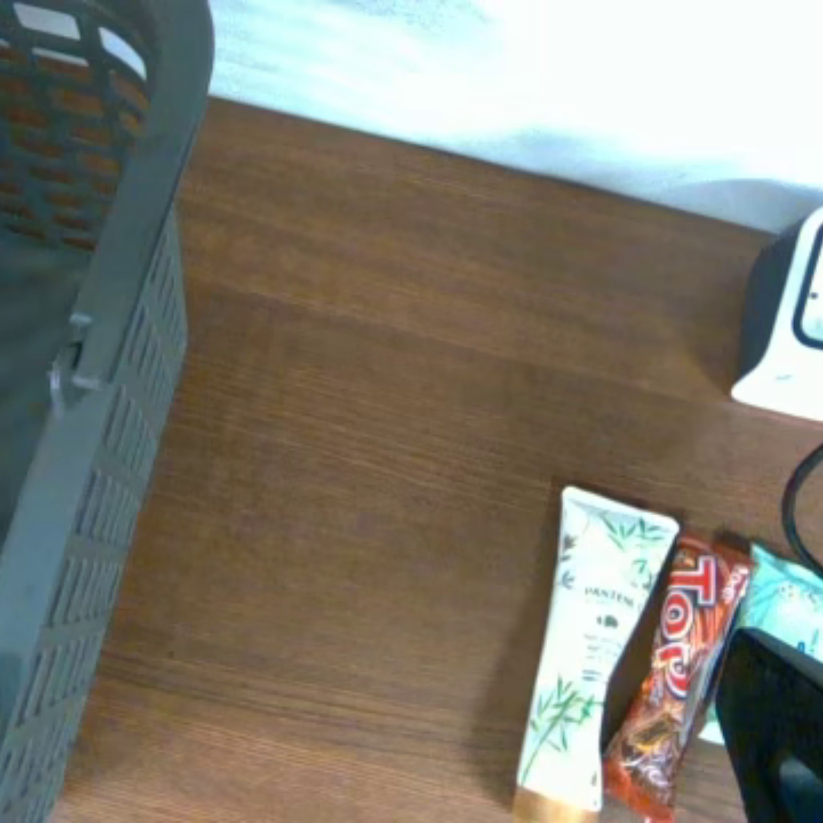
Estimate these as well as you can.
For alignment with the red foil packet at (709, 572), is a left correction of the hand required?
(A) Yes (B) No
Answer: (B) No
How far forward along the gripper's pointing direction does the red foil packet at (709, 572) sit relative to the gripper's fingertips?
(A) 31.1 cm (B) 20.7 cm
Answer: (A) 31.1 cm
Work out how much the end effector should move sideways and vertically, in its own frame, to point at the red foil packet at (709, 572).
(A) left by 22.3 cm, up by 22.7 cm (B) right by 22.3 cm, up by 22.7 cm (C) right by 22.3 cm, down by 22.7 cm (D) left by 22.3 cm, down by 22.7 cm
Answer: (C) right by 22.3 cm, down by 22.7 cm
